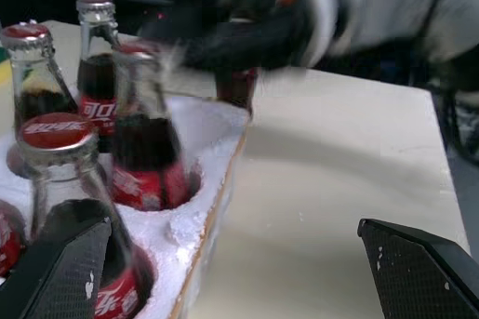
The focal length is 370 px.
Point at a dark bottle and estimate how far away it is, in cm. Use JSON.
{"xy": [95, 7], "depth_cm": 27.2}
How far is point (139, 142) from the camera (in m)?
0.223
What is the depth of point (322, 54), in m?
0.237
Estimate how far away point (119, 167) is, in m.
0.236
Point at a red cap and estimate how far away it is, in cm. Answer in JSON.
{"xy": [56, 130], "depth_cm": 14.0}
